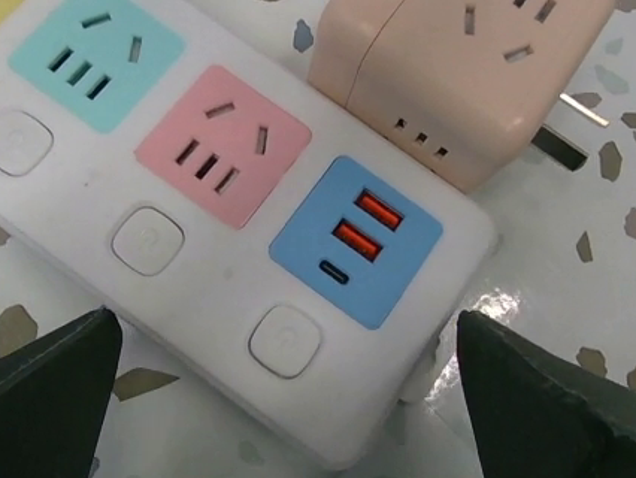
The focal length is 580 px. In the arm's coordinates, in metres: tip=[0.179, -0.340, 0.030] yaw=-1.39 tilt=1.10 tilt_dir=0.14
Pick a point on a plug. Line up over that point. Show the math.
Plug: at (453, 41)
Spot straight below the gripper: (286, 324)
Offset right in the image ≈ 0.036 m
Offset up in the image ≈ 0.062 m
Image right, in the arm's axes = (cos(yaw), sin(yaw)) = (cos(-1.39), sin(-1.39)) = (0.180, -0.984)
Image up, in the arm's axes = (-sin(yaw), cos(yaw)) = (0.984, 0.180)
Move = offset right * image right + offset up * image up = 0.036 * (0.180, -0.984) + 0.062 * (0.984, 0.180) = (0.067, -0.024) m
New position = tip + move = (0.179, -0.340) + (0.067, -0.024) = (0.246, -0.364) m
Length of the move = sqrt(0.067^2 + (-0.024)^2) = 0.071 m
Lined up before the move (within 0.02 m)? 0.071 >= 0.02, so no
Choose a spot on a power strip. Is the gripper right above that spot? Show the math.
Power strip: at (224, 205)
Spot straight below the gripper: (286, 324)
Offset right in the image ≈ -0.017 m
Offset up in the image ≈ 0.030 m
Image right, in the arm's axes = (cos(yaw), sin(yaw)) = (cos(-1.39), sin(-1.39)) = (0.180, -0.984)
Image up, in the arm's axes = (-sin(yaw), cos(yaw)) = (0.984, 0.180)
Move = offset right * image right + offset up * image up = -0.017 * (0.180, -0.984) + 0.030 * (0.984, 0.180) = (0.026, 0.022) m
New position = tip + move = (0.179, -0.340) + (0.026, 0.022) = (0.205, -0.318) m
Length of the move = sqrt(0.026^2 + 0.022^2) = 0.034 m
Lined up (within 0.02 m)? 0.034 >= 0.02, so no
